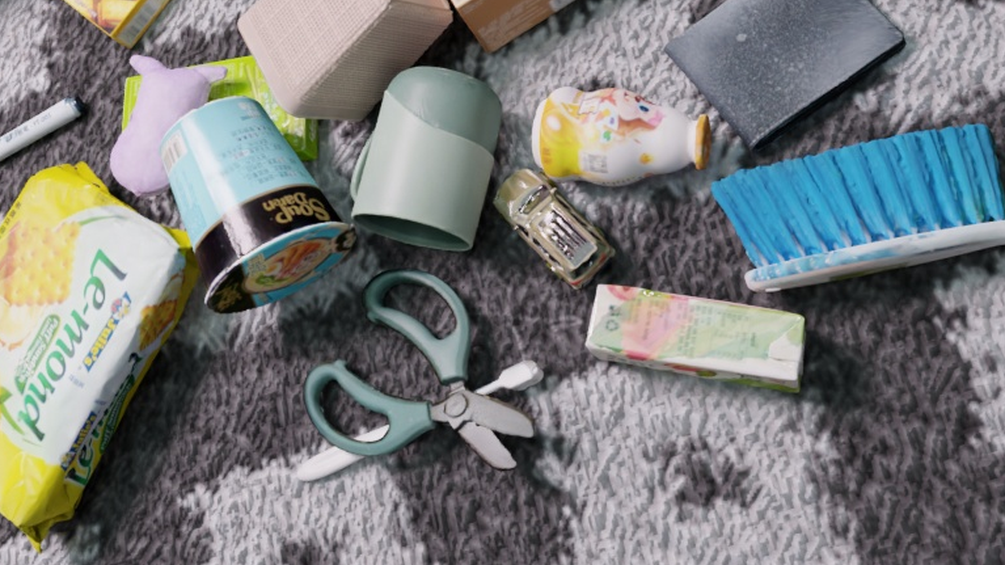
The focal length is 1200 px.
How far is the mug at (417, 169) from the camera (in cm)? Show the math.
Edge pixels: (451, 70), (403, 243)
Actual size ~ 12.1 cm
Size in pixels = sqrt((451 - 403)**2 + (243 - 70)**2) = 180 px
Depth = focal length * actual size / size in pixels = 1200 * 12.1 / 180 = 80.7 cm
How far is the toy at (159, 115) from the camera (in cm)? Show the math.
Edge pixels: (177, 68), (150, 195)
Actual size ~ 9.5 cm
Size in pixels = sqrt((177 - 150)**2 + (195 - 68)**2) = 130 px
Depth = focal length * actual size / size in pixels = 1200 * 9.5 / 130 = 87.7 cm
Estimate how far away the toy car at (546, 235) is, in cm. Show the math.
Edge pixels: (506, 179), (597, 273)
Actual size ~ 8.5 cm
Size in pixels = sqrt((597 - 506)**2 + (273 - 179)**2) = 131 px
Depth = focal length * actual size / size in pixels = 1200 * 8.5 / 131 = 77.9 cm
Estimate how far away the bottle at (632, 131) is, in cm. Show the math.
Edge pixels: (531, 134), (711, 134)
Actual size ~ 11.5 cm
Size in pixels = 711 - 531 = 180 px
Depth = focal length * actual size / size in pixels = 1200 * 11.5 / 180 = 76.7 cm
